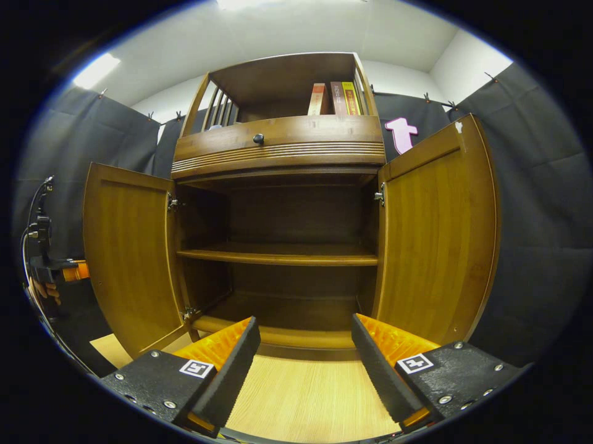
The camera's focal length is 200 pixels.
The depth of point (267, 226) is 91.2 cm.
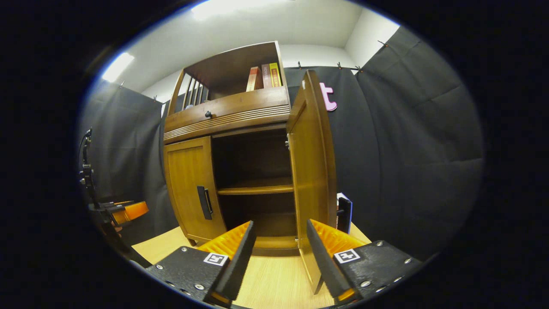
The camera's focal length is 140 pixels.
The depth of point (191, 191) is 48.6 cm.
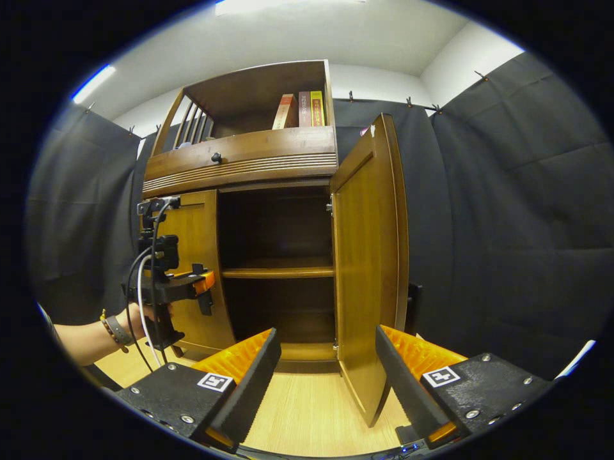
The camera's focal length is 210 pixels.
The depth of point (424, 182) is 101.3 cm.
